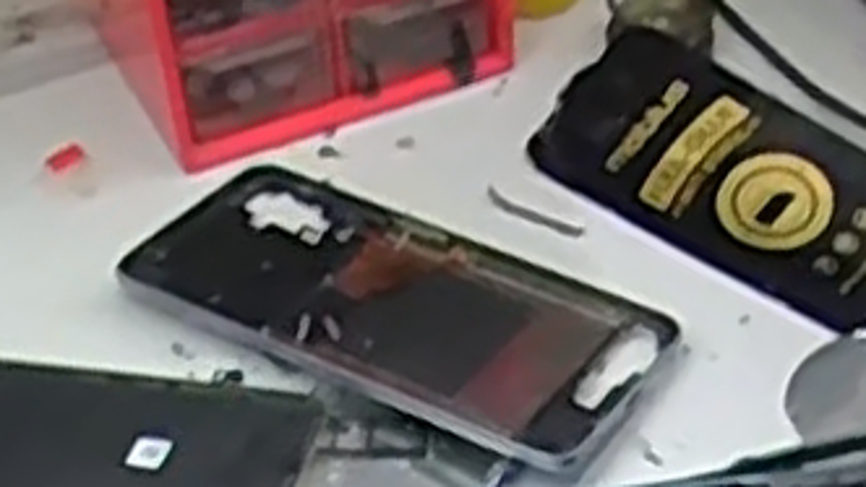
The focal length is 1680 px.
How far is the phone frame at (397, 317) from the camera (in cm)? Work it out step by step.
Endpoints: (170, 221), (634, 405)
Actual size: about 15.1 cm
Size in the image = sqrt((634 - 170)^2 + (405 - 221)^2) = 499 px
Distance from the camera = focal length * actual size / size in the image = 1680 * 15.1 / 499 = 50.8 cm
